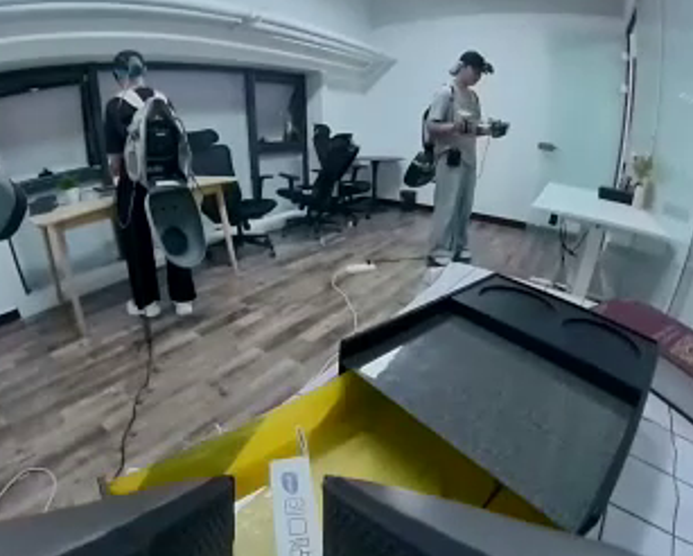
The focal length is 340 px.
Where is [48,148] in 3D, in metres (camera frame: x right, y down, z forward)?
(-2.331, -1.134, 2.047)

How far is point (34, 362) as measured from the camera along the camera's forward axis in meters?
1.393

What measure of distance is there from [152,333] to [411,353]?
6.281 ft

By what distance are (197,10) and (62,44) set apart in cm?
103.9

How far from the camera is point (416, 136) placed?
4391 millimetres

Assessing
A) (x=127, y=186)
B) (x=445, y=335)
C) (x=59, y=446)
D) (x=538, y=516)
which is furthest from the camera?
(x=127, y=186)

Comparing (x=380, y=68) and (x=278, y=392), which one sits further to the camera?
(x=380, y=68)

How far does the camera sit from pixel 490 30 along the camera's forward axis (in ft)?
11.580

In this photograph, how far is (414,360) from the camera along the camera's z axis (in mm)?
274

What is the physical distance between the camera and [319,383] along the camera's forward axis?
1.097 feet

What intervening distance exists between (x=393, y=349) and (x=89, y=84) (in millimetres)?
3228

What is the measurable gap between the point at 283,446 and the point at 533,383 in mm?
202

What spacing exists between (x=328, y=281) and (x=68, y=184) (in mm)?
2051

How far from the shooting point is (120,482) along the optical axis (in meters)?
0.155

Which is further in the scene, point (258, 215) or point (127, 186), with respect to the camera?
point (258, 215)

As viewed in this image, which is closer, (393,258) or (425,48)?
(393,258)

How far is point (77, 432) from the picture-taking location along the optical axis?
1.029 metres

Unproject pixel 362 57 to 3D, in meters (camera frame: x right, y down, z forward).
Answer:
(0.275, -2.730, 3.964)

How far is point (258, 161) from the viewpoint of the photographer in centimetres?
376.7

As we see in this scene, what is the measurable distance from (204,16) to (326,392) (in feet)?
10.149

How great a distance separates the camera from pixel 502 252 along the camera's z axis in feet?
10.668

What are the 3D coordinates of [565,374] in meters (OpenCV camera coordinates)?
(0.184, 0.074, 0.261)

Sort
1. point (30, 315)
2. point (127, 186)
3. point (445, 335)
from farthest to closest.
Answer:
point (30, 315), point (127, 186), point (445, 335)
